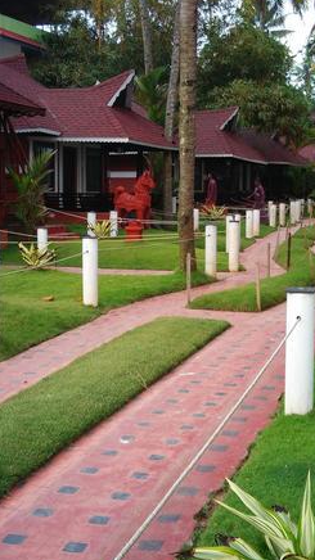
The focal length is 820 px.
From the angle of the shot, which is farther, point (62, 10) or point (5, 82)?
point (62, 10)

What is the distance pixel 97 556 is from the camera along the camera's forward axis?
14.6 feet

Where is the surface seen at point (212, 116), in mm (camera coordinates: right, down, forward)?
(2397, -7103, 35405)

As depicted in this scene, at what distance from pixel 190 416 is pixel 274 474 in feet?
6.22

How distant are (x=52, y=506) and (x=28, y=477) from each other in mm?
556

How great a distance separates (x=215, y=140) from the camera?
3398 centimetres

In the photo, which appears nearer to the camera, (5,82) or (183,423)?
(183,423)

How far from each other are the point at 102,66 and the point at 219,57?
5.76m

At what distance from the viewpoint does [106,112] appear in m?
27.7

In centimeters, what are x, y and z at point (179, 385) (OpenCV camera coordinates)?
(22, 104, 805)

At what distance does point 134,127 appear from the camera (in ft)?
92.0

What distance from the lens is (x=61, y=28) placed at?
42.4 meters

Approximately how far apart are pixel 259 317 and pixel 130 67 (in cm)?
3025

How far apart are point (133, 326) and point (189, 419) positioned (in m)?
4.41

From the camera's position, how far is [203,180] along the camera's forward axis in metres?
36.1

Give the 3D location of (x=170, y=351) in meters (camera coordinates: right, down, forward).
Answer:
(0.15, 0.80, 9.23)

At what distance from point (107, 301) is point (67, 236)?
9386mm

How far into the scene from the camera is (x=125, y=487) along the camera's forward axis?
17.8ft

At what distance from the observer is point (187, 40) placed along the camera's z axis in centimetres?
1492

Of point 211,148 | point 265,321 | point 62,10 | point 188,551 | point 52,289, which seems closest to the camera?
point 188,551

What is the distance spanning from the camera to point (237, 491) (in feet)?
13.0

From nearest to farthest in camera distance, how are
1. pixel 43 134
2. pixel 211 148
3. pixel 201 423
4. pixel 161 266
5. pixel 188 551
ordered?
pixel 188 551 → pixel 201 423 → pixel 161 266 → pixel 43 134 → pixel 211 148

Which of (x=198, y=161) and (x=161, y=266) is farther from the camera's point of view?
(x=198, y=161)
